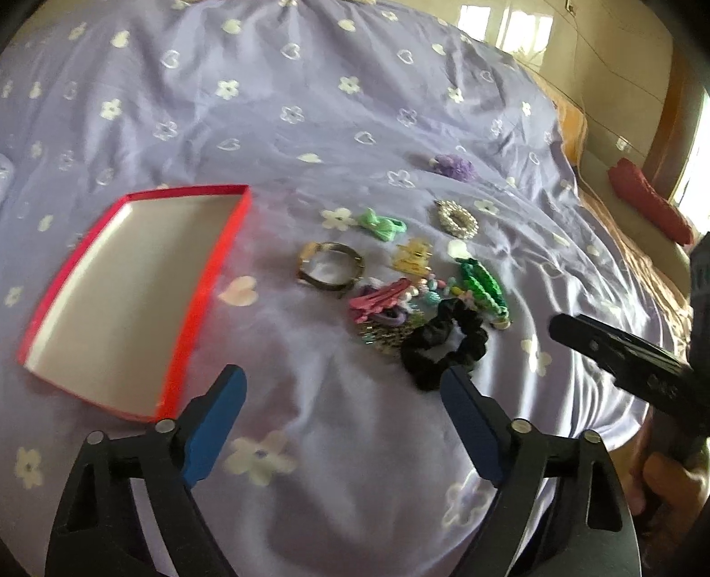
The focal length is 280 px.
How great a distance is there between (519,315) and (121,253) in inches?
17.90

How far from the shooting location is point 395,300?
223mm

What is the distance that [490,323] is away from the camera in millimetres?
241

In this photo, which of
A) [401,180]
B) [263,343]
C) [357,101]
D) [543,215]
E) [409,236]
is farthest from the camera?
[357,101]

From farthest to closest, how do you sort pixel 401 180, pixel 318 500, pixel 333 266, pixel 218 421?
pixel 401 180, pixel 333 266, pixel 318 500, pixel 218 421

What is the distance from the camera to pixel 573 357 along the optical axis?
0.204 meters

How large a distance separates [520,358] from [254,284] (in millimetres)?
247

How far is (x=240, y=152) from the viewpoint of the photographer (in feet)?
1.251

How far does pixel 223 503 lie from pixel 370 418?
10.7cm

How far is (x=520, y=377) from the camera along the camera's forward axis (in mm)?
194

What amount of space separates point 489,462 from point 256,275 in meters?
0.238

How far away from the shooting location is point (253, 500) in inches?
4.31

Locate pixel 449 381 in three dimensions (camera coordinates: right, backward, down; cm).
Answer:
(3.9, -10.6, 3.8)

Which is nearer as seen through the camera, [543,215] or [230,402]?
[230,402]

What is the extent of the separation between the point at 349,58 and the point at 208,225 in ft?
1.488

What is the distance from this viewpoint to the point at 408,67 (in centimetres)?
45.3

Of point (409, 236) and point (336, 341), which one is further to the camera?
point (409, 236)

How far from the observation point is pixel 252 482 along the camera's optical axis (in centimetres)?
11.8

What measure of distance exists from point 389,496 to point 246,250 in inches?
9.97

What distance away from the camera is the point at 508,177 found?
0.572 meters

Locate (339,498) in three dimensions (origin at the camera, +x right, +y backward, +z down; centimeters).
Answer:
(-0.7, -12.4, 11.7)

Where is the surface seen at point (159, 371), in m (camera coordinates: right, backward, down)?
(-0.153, -0.173, 0.065)
